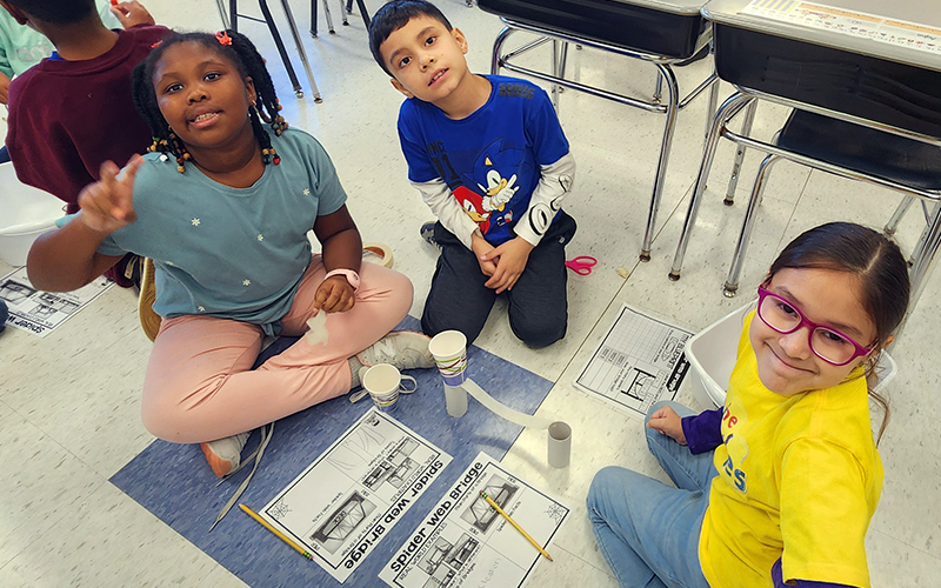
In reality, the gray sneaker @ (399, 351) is 0.08m wide.
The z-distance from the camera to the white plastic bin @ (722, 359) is 1.46m.
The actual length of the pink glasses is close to 0.13m.
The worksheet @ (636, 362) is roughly 0.24m across.
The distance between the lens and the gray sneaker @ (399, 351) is 1.51m.
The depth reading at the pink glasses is 0.85m.
